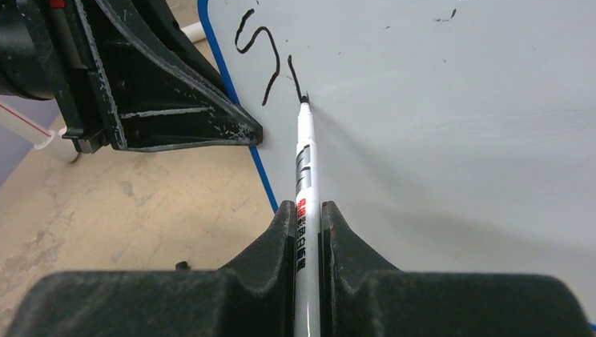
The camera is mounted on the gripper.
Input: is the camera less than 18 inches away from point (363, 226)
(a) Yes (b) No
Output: a
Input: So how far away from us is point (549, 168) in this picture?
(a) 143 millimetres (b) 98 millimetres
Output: a
